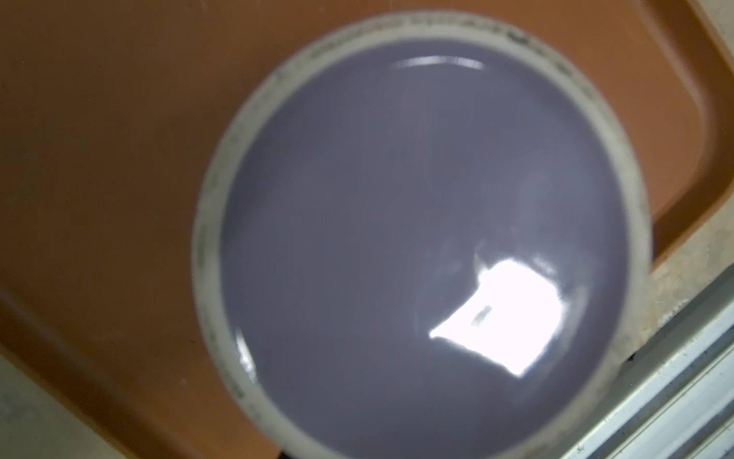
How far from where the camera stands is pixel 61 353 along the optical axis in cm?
15.3

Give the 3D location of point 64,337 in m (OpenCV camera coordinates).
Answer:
(-0.122, 0.041, 0.154)

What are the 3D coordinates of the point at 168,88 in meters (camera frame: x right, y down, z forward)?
(-0.074, -0.050, 0.137)

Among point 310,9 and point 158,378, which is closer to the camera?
point 310,9

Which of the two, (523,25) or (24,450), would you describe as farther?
(24,450)

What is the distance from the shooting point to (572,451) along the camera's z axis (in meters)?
0.163

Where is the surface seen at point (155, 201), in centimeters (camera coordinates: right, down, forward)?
(-8.1, -1.0, 14.4)

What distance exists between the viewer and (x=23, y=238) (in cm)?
14.8

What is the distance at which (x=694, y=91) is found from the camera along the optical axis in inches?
5.10

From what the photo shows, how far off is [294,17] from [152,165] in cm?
7.6

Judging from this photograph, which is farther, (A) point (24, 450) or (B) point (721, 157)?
(A) point (24, 450)

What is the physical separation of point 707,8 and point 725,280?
0.368 feet

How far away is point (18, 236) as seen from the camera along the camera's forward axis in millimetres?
148

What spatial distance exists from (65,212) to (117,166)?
0.027 metres

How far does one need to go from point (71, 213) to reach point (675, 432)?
286 millimetres

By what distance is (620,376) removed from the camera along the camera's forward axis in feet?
0.523

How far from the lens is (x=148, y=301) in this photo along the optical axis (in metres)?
0.150

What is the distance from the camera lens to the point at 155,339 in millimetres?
153

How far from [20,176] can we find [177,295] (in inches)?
2.77

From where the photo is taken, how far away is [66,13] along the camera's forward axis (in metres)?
0.135

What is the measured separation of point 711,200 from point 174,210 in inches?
8.43
